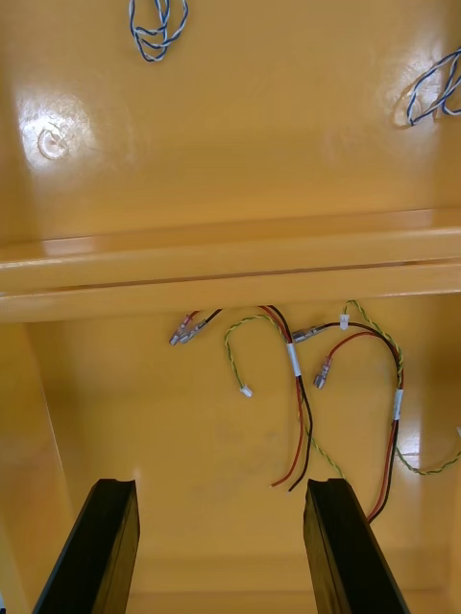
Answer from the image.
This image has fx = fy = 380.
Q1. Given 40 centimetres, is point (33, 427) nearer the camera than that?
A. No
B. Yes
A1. B

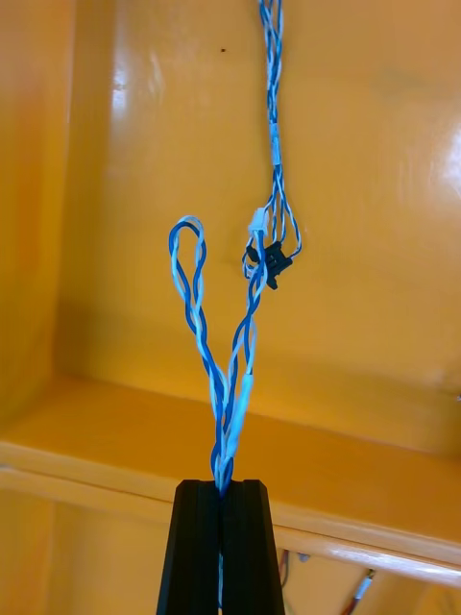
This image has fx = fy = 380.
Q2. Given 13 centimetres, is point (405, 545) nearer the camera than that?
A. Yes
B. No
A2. B

